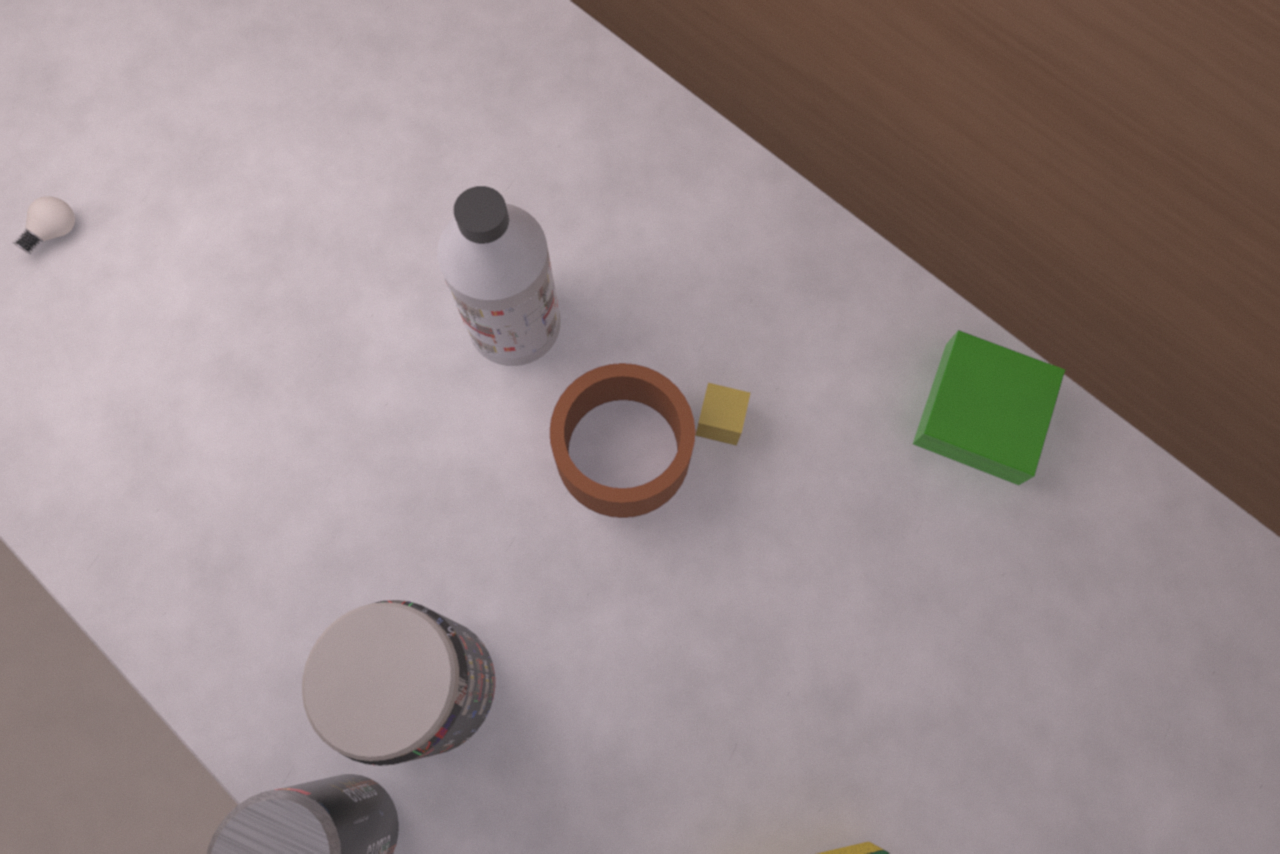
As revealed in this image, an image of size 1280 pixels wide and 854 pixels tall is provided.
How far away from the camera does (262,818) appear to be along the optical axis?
0.433 meters

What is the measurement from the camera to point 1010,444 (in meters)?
0.595

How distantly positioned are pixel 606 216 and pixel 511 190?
0.077 metres

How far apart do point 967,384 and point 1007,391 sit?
1.08 inches

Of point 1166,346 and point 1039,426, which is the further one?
point 1166,346

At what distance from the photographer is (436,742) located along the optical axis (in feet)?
1.506

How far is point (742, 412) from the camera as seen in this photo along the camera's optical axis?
1.958ft

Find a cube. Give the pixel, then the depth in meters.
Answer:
(723,414), 0.596 meters

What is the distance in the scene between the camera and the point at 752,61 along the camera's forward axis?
0.903 m

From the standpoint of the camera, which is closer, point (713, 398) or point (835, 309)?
point (713, 398)

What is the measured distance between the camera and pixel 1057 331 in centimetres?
87.8

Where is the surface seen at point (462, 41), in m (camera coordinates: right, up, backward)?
(-0.145, 0.315, -0.724)

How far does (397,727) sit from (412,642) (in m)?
0.042

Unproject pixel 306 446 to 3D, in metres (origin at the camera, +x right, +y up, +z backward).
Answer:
(-0.233, -0.014, -0.618)

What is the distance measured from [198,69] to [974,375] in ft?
2.122

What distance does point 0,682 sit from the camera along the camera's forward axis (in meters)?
1.415

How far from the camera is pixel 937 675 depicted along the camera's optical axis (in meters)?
0.575

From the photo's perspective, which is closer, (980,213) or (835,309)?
(835,309)
